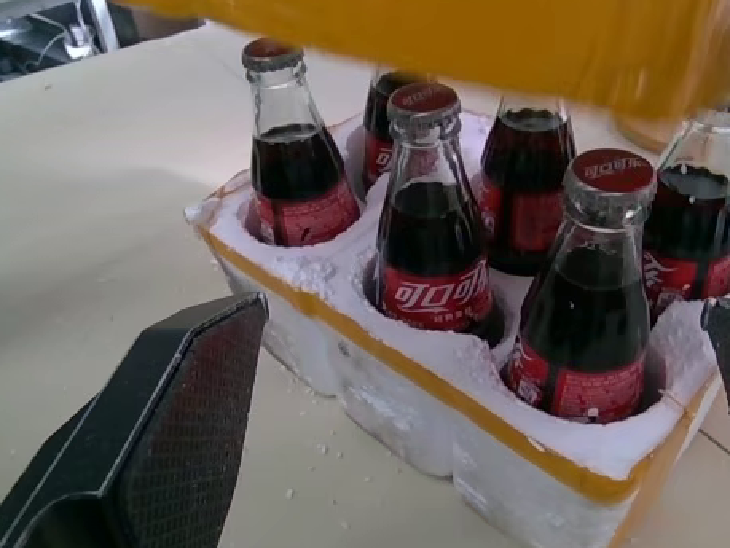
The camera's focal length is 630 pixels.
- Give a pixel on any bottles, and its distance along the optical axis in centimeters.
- 434,252, 25.7 centimetres
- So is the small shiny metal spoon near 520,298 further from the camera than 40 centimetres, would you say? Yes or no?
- I can't see the small shiny metal spoon here.
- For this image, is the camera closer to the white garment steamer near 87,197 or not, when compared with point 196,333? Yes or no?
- The camera can't see the white garment steamer from here.
